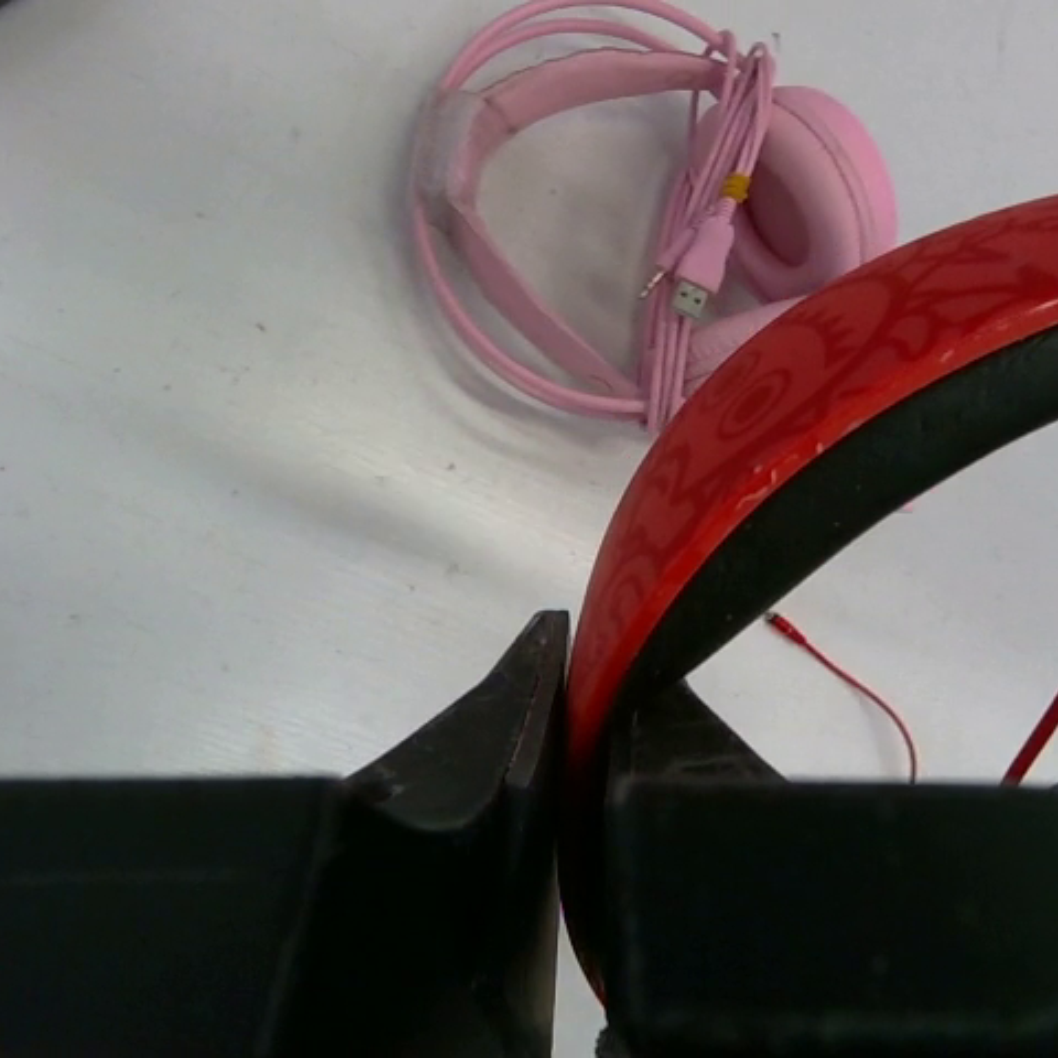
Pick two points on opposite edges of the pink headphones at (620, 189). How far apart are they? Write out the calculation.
Physical size ≈ 16.8 cm
Edge pixels: (452, 323), (772, 70)
Size in the image = sqrt((772 - 452)^2 + (323 - 70)^2) = 408 px
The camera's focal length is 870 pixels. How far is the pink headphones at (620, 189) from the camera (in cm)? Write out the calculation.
Distance from the camera = focal length * physical size / size in the image = 870 * 16.8 / 408 = 35.8 cm
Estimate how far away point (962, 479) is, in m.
0.522
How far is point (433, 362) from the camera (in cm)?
38.0
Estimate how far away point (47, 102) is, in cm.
31.7
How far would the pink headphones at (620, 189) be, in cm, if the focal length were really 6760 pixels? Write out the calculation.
Distance from the camera = focal length * physical size / size in the image = 6760 * 16.8 / 408 = 278.4 cm
